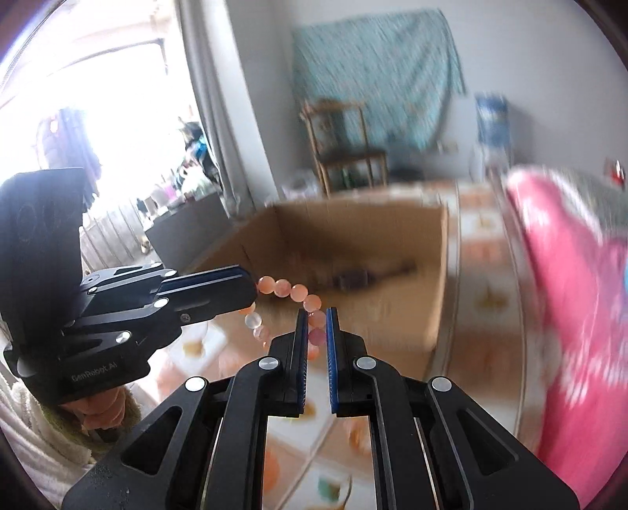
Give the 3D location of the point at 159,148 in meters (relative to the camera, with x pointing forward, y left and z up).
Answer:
(1.976, 1.744, 1.186)

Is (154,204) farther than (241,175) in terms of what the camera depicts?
No

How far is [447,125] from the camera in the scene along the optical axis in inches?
56.36

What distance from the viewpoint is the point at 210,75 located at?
125.0 cm

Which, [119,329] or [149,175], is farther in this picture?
[149,175]

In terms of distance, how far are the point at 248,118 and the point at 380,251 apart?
156.5 centimetres

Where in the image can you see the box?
[440,275]

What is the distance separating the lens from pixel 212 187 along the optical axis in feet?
4.86

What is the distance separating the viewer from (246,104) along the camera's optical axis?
4.513 ft

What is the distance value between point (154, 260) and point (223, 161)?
37.82 inches

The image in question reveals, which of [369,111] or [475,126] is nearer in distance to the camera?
[475,126]

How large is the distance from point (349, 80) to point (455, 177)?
113.9cm

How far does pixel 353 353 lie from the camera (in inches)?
3.50

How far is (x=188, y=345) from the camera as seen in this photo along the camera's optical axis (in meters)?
0.33

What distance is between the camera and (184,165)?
1665 mm

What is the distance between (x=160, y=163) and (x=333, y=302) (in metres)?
2.67

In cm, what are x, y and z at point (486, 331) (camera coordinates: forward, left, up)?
(23.5, -20.4, -9.1)

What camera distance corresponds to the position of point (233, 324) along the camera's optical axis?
0.959 ft
